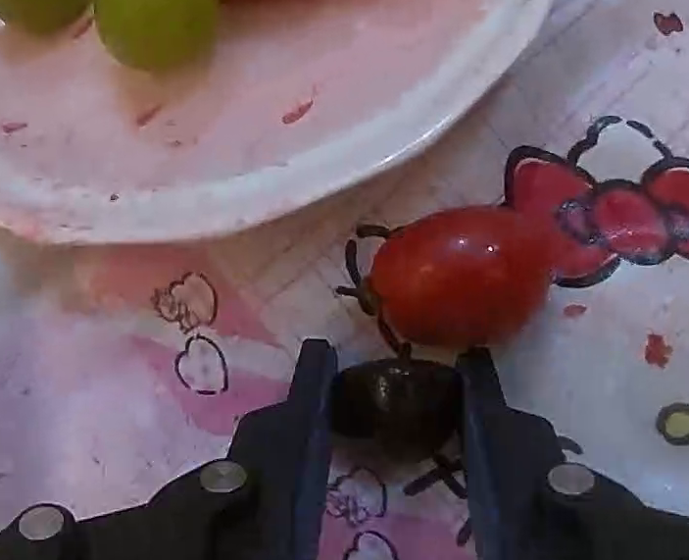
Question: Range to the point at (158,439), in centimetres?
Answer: Estimated at 12.3 centimetres.

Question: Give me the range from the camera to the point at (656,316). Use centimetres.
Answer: Roughly 11.6 centimetres.

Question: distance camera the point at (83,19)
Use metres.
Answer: The camera is 0.149 metres from the point at (83,19).

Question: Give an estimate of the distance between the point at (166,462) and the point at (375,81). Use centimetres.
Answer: Just about 9.7 centimetres.

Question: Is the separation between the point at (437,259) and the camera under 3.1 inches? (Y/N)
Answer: N

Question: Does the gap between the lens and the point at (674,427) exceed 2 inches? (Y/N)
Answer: Y

